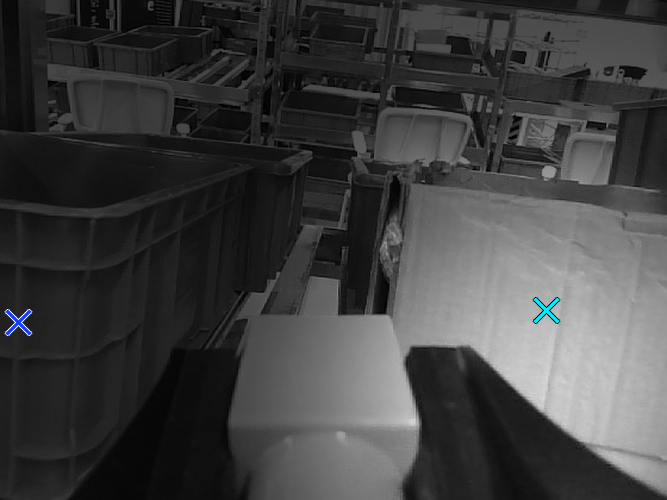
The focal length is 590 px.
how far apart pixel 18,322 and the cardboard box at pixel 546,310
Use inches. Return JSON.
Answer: {"value_in": 12.4}
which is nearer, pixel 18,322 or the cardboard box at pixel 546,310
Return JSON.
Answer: {"value": "pixel 18,322"}
